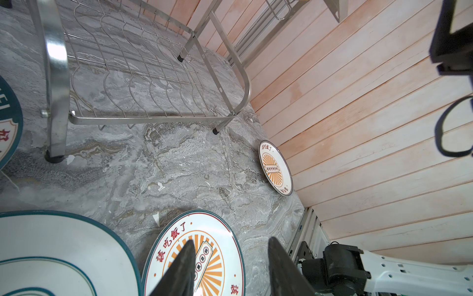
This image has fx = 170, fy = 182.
Measured sideways from the fingers, the position of the steel dish rack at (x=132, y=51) is 21.4 cm to the left.
In the tool frame, the steel dish rack's up/down displacement from the approach line is 10.6 cm up.
Along the gripper's pointing direction, the steel dish rack lies ahead of the fingertips by 34.4 cm.
